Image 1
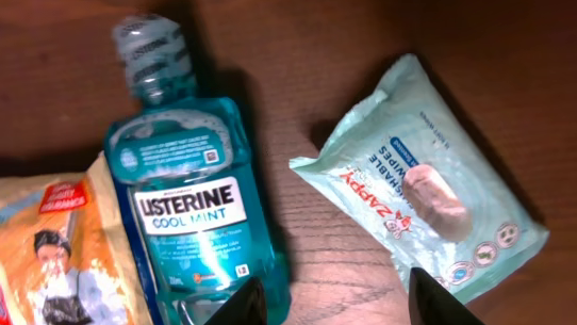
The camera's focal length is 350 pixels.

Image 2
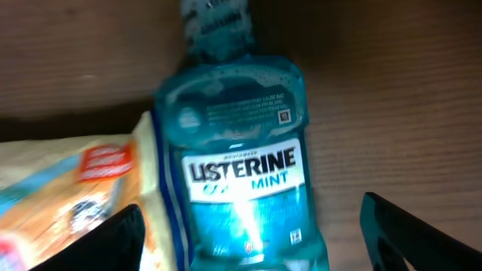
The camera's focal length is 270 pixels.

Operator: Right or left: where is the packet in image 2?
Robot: left
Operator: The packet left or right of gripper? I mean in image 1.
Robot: right
